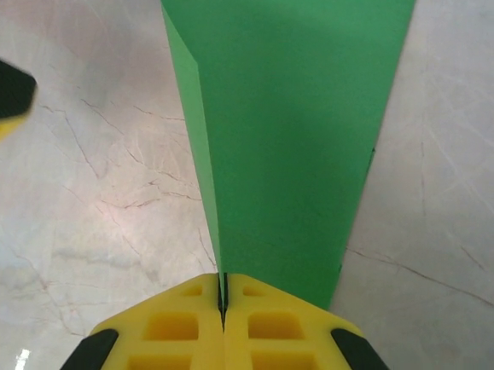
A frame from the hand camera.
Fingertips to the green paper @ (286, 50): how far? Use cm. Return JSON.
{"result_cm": 9.2}
